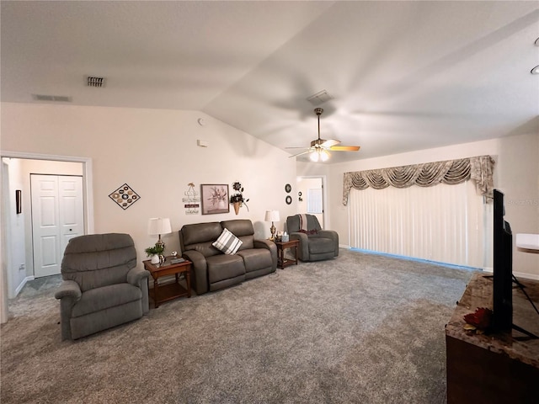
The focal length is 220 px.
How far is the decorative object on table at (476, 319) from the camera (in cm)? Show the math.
Edge pixels: (463, 319), (491, 319)
Actual size ≈ 14.9 cm
Size in pixels = 491 - 463 = 28 px
Depth = focal length * actual size / size in pixels = 220 * 14.9 / 28 = 117.1 cm
